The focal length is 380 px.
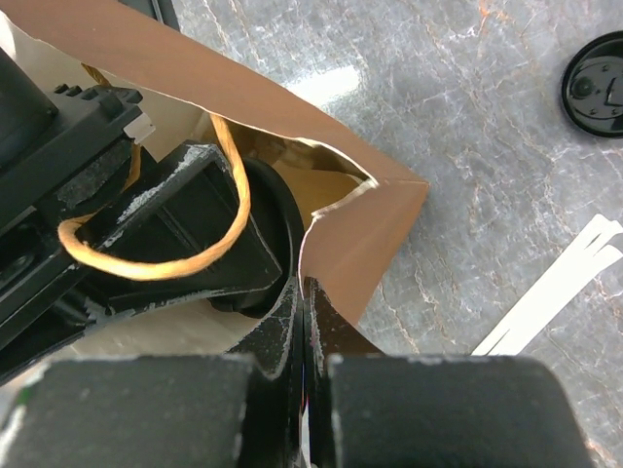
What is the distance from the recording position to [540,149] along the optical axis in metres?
0.36

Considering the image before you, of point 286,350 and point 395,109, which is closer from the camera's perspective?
point 286,350

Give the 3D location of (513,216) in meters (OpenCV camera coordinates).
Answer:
(0.201, -0.018, 0.374)

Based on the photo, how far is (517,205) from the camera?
371 mm

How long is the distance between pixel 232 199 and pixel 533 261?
349 millimetres

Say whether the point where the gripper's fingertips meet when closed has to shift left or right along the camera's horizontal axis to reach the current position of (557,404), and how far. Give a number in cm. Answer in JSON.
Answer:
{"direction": "right", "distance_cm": 2.3}

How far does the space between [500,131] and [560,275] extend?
15.3 cm

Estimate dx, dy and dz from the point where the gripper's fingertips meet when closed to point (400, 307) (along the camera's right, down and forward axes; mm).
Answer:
(99, 56, 255)

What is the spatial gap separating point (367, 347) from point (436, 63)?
360mm

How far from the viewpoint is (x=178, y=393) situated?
0.03 meters

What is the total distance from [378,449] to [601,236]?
430 mm

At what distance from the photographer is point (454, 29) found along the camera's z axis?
0.36m

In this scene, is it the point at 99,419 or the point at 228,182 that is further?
the point at 228,182

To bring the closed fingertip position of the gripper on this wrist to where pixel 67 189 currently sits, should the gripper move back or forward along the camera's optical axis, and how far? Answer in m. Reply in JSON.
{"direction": "back", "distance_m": 0.032}

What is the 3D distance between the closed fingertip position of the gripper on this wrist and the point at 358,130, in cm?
27.7

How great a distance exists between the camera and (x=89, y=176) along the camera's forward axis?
0.396 ft

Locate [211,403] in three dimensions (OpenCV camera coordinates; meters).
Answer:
(-0.008, 0.014, 0.032)

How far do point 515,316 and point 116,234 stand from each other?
0.39 m

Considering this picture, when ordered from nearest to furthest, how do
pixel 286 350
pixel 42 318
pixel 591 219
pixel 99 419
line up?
pixel 99 419, pixel 286 350, pixel 42 318, pixel 591 219

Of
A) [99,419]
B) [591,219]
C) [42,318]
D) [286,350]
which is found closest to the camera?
[99,419]

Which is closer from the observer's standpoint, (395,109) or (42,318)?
(42,318)

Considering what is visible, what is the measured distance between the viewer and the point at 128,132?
4.75 inches

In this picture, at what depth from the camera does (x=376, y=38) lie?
1.229 ft

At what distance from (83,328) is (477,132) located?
368 mm

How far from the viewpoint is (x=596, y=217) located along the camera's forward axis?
36.0 centimetres

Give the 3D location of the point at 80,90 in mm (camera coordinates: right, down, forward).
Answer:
(-90, -56, 147)

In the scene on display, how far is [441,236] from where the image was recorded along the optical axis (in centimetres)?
38.8
